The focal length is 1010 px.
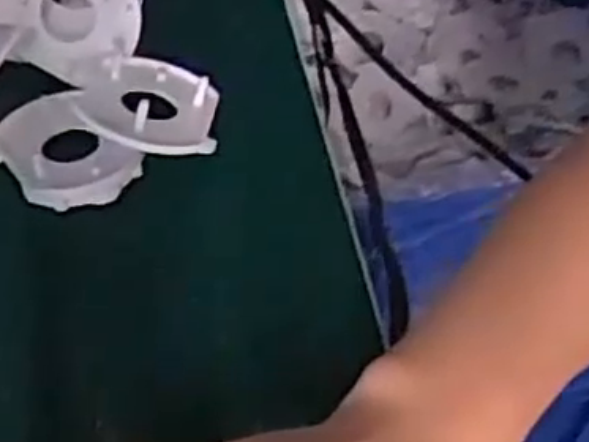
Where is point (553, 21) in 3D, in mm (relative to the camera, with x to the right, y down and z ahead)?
(246, -192, 994)

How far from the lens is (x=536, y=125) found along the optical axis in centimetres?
85.4

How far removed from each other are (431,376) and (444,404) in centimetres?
1.2

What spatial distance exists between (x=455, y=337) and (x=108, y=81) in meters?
0.198

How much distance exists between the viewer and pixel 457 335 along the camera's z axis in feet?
1.121

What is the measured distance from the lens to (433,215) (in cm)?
68.1

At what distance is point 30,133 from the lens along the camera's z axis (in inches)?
17.41

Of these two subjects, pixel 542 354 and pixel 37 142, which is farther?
pixel 37 142

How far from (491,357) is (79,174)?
184 millimetres

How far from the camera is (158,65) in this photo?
0.459 meters

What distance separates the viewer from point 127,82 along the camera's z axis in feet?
1.471

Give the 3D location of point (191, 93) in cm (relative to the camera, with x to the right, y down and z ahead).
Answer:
(-4.6, -5.7, 45.3)

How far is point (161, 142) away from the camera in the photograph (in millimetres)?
417

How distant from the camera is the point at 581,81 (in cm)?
93.9

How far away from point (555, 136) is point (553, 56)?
0.143 meters

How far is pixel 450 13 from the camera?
0.967 meters

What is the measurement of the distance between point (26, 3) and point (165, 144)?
10.5 centimetres

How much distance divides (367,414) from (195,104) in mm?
194

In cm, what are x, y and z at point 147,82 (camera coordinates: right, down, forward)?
(-6.6, -6.3, 45.2)
